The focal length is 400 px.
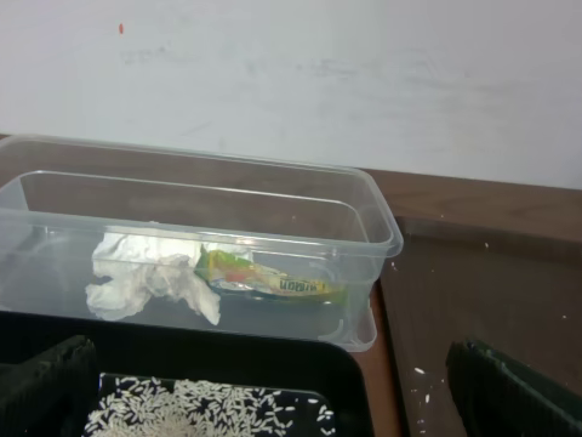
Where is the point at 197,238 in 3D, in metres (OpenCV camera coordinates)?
(-0.059, 0.013, 0.245)

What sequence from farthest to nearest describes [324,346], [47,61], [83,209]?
[47,61]
[83,209]
[324,346]

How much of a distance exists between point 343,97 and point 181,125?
0.243m

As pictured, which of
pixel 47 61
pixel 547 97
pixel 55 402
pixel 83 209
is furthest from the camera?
pixel 547 97

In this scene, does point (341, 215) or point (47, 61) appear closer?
point (341, 215)

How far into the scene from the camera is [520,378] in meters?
0.075

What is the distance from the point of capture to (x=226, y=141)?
0.599m

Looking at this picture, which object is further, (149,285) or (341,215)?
(341,215)

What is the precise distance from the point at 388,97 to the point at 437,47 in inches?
3.50

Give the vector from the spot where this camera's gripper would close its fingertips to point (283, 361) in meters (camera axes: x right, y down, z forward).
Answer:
(0.000, 0.061, 0.167)

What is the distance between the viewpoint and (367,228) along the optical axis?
321mm

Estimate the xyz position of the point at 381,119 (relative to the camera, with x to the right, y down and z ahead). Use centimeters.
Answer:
(13.4, -14.8, 59.5)

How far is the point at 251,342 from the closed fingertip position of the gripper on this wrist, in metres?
0.170

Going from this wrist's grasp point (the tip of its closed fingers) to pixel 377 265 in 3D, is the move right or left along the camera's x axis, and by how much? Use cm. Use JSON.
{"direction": "right", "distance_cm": 6.4}

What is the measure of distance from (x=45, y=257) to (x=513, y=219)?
547mm

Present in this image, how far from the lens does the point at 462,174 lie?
2.124 feet

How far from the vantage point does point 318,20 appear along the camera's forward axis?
52.2cm

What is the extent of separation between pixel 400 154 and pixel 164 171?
39.7 cm

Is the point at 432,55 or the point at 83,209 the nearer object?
the point at 83,209

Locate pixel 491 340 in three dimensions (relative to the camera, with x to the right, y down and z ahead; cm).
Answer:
(16.9, 10.3, 33.8)

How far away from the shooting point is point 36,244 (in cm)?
24.0

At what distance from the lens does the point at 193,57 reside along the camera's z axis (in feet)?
1.759

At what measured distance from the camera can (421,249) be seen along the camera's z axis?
1.466 feet

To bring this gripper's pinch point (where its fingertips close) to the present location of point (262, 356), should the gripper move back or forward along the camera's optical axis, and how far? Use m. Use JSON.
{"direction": "forward", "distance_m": 0.166}

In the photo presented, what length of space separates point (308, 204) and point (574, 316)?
271mm

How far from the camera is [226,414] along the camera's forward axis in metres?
0.248

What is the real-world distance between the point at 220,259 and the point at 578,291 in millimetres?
378
